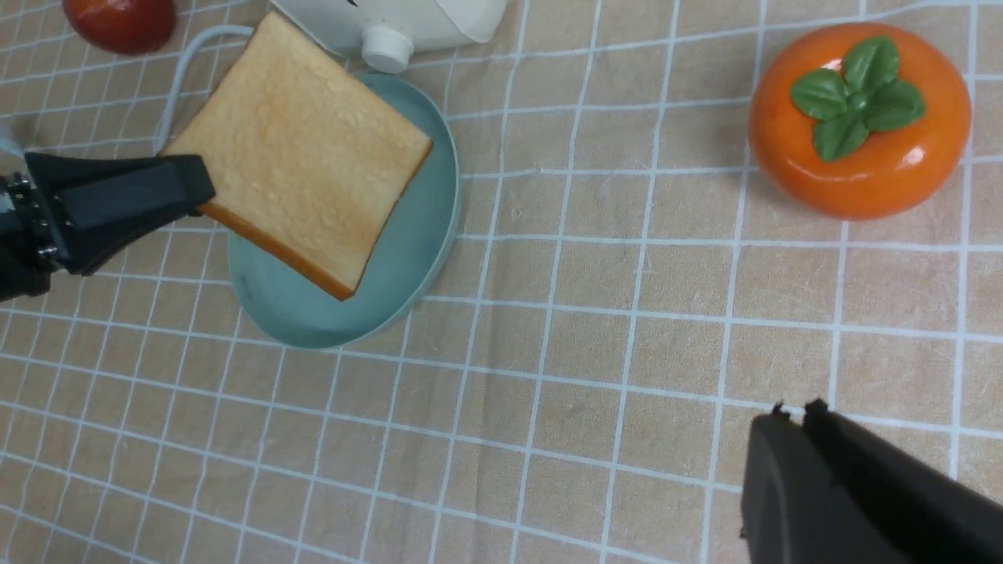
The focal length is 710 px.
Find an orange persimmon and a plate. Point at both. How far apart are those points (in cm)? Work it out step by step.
Orange persimmon: pixel (868, 185), depth: about 29.0 cm
Plate: pixel (311, 322), depth: about 47.1 cm
Difference in the image plane: about 28.5 cm
Depth difference = 47.1 - 29.0 = 18.1 cm
Straight-line distance = sqrt(difference in the image plane^2 + depth difference^2) = sqrt(28.5^2 + 18.1^2) = 33.8 cm
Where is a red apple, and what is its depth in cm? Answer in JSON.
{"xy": [127, 26], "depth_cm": 58.4}
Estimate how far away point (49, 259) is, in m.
0.314
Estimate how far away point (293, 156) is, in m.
0.377
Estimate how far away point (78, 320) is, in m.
0.599
